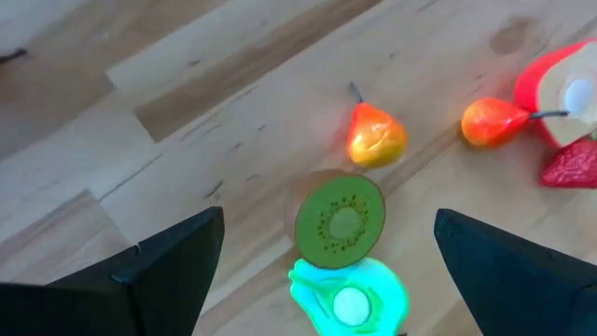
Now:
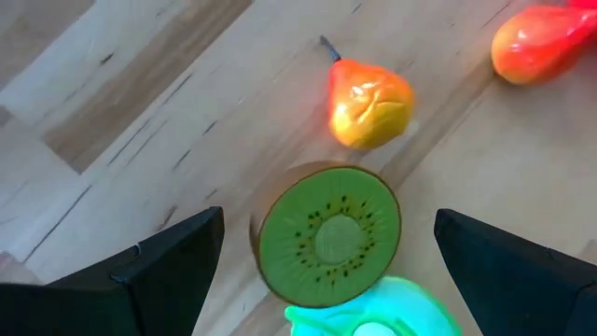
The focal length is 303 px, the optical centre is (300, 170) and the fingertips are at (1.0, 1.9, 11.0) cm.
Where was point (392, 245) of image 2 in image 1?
[376, 235]
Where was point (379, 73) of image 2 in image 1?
[388, 118]
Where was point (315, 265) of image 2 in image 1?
[326, 237]
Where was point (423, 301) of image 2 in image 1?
[389, 277]
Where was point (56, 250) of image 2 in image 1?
[125, 197]
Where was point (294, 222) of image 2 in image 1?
[322, 205]
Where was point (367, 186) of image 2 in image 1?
[368, 191]
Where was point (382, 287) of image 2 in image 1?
[363, 265]
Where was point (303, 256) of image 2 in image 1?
[321, 229]
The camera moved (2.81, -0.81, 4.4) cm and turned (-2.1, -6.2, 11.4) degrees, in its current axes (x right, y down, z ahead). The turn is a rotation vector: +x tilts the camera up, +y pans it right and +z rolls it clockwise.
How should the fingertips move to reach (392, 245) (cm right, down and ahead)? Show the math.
Match in image 1: (376, 235)
Lens distortion: small
Without the rotation = (376, 235) rotated by (2.1, 6.2, -11.4) degrees = (422, 206)
Disparity in y = 206 − 245 = -39 px
Pixels from centre = 206 − 170 = 36 px
Depth = (focal length × move down − pixels from centre × move ahead) / disparity = (303 × (-0.81) − 36 × 4.4) / (-39) = (-245.43 − 158.4) / (-39) = -403.83 / (-39) = 10.4 cm
Right of the camera = (x − centre x) × depth / focal length = (392 − 300) × 10.4 / 303 = 3.2 cm
Down from the camera = (y − centre y) × depth / focal length = (245 − 170) × 10.4 / 303 = 2.6 cm
Offset = (right, down, depth) − fingertips = (3.2, 2.6, 10.4) − (1.0, 1.9, 11.0) = (2.2, 0.7, -0.6) cm
Between the fingers? maybe
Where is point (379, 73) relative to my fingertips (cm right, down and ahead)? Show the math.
Match in image 1: (388, 118)
Lens distortion: small
Without the rotation = (388, 118) rotated by (2.1, 6.2, -11.4) degrees = (412, 84)
Disparity in x = 412 − 379 = 33 px
Pixels from centre = 412 − 300 = 112 px
Depth = (focal length × move right − pixels from centre × move ahead) / disparity = (303 × 2.81 − 112 × 4.4) / 33 = (851.43 − 492.8) / 33 = 358.63 / 33 = 10.9 cm
Right of the camera = (x − centre x) × depth / focal length = (379 − 300) × 10.9 / 303 = 2.8 cm
Down from the camera = (y − centre y) × depth / focal length = (73 − 170) × 10.9 / 303 = -3.5 cm
Offset = (right, down, depth) − fingertips = (2.8, -3.5, 10.9) − (1.0, 1.9, 11.0) = (1.8, -5.4, -0.1) cm
Between the fingers? no
